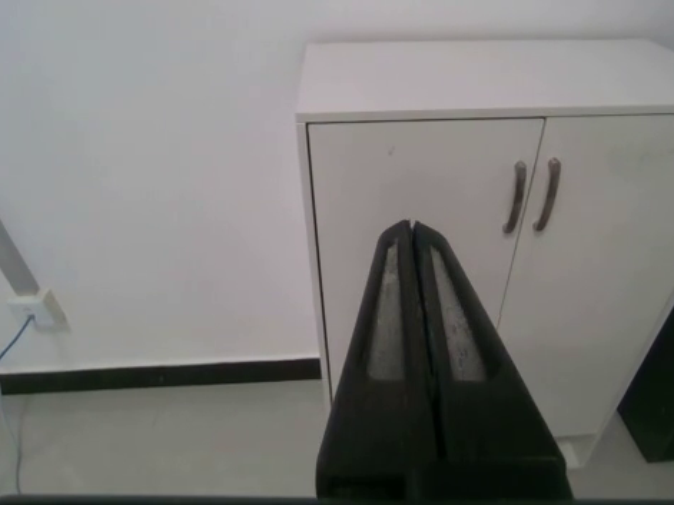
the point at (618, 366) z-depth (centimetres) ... 76.5
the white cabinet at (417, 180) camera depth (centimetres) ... 53.6
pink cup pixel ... Not visible
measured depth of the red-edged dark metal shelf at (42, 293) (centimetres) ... Not in frame
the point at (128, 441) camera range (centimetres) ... 110.4
